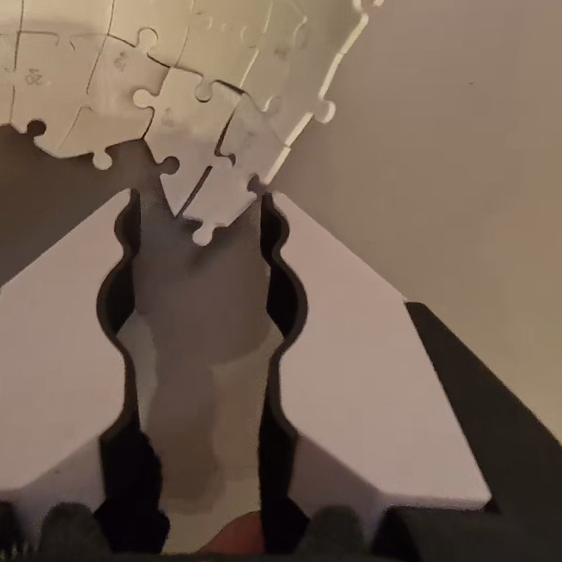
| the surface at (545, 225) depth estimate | 16.1 centimeters |
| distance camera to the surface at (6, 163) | 15.2 centimeters |
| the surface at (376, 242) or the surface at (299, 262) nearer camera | the surface at (299, 262) |
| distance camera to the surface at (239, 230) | 15.8 centimeters |
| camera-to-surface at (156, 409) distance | 16.4 centimeters |
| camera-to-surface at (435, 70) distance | 15.4 centimeters |
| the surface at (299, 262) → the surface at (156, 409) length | 8.6 centimeters |
